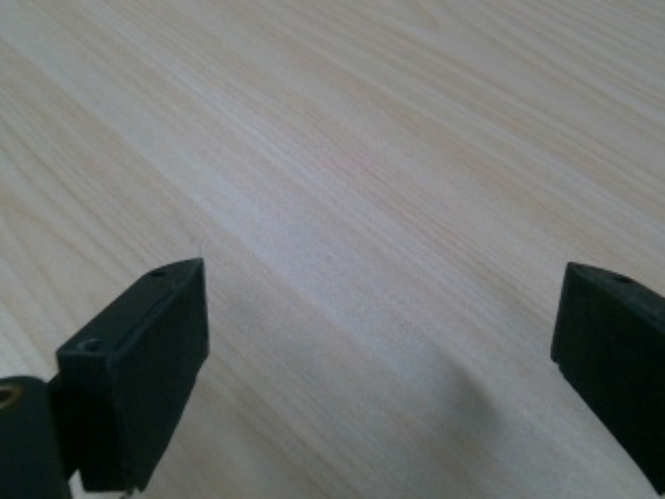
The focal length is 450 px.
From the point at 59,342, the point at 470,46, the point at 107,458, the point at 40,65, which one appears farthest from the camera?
the point at 470,46

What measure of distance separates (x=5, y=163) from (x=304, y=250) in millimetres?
98

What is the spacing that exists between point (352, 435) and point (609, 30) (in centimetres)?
21.4

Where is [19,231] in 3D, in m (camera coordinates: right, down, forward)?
(-0.090, -0.005, 0.130)

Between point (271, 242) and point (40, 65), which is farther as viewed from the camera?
point (40, 65)

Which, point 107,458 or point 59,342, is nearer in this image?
point 107,458

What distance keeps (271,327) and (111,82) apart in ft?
0.357

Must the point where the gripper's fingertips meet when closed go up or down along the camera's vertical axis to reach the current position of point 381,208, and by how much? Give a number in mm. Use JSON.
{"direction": "up", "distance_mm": 19}

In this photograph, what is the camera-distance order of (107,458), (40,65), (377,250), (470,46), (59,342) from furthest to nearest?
(470,46) > (40,65) > (377,250) > (59,342) > (107,458)

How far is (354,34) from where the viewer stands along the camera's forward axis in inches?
7.33

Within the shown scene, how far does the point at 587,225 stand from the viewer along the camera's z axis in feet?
0.490

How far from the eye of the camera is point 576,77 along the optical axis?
187 mm

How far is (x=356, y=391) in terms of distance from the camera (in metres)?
0.116

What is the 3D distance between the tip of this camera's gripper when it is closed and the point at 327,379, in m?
0.030

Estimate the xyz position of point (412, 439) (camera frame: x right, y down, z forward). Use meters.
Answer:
(0.020, 0.047, 0.112)

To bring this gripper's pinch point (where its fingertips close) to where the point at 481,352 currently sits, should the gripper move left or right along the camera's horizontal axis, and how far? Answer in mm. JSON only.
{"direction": "right", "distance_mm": 31}

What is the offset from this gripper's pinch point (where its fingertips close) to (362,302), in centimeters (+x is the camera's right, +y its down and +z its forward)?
(-0.1, 0.9, 1.6)

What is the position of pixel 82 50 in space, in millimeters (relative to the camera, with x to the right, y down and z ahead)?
(-93, -74, 167)

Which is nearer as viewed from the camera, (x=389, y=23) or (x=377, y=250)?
(x=377, y=250)

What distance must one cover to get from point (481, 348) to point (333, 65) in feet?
0.389

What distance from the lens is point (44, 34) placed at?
16.9 cm

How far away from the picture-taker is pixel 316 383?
0.382ft

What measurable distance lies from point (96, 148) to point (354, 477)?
125mm

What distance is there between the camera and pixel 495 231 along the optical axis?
0.474ft

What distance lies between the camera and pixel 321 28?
186 millimetres

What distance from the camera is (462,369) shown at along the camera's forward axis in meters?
0.121

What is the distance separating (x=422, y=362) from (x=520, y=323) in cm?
3.2
